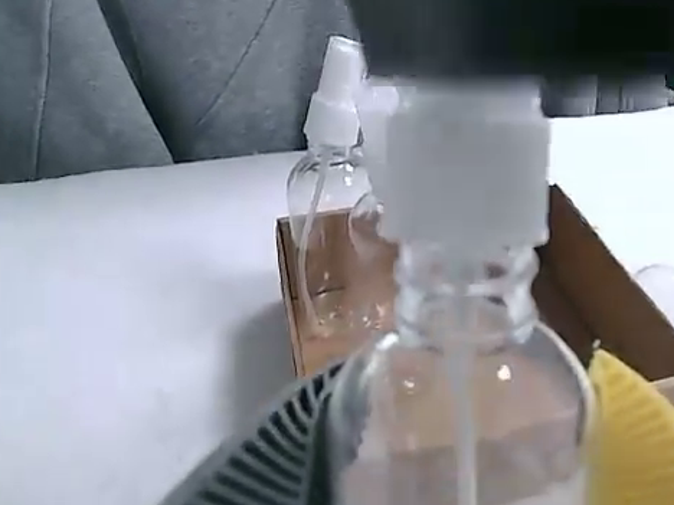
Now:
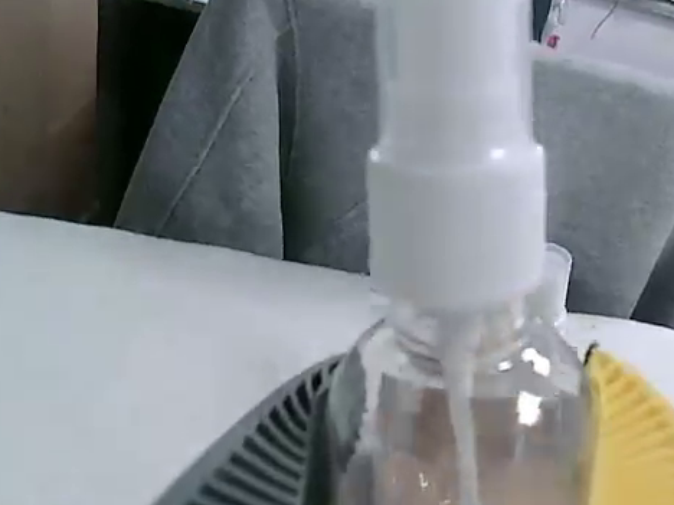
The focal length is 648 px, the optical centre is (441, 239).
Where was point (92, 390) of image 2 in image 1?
[12, 352]
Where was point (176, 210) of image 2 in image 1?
[41, 149]
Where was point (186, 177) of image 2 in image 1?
[36, 113]
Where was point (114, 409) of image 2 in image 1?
[39, 363]
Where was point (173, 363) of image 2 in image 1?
[84, 303]
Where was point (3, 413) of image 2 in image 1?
out of view
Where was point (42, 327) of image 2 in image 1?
out of view
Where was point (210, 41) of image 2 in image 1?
out of view
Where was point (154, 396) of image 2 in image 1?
[75, 339]
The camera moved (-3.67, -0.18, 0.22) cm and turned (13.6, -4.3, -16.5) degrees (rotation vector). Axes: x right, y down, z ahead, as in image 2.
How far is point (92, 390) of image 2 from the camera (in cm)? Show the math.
In image 1: (12, 352)
Lens distortion: small
Corrected for the turn = (12, 352) rotated by (-13.6, 4.3, 16.5) degrees = (24, 384)
Parallax in x = 24 - 92 = -68 px
Pixels from centre = 24 - 441 = -417 px
Depth = (focal length * move right - pixels from centre * move ahead) / parallax = (648 * (-3.67) - (-417) * 0.22) / (-68) = (-2378.16 - (-91.74)) / (-68) = -2286.42 / (-68) = 33.6 cm
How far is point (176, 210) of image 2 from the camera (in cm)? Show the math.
In image 1: (41, 149)
Lens distortion: small
Corrected for the turn = (41, 149) rotated by (-13.6, 4.3, 16.5) degrees = (131, 206)
Parallax in x = 131 - 176 = -45 px
Pixels from centre = 131 - 441 = -310 px
Depth = (focal length * move right - pixels from centre * move ahead) / parallax = (648 * (-3.67) - (-310) * 0.22) / (-45) = (-2378.16 - (-68.2)) / (-45) = -2309.96 / (-45) = 51.3 cm
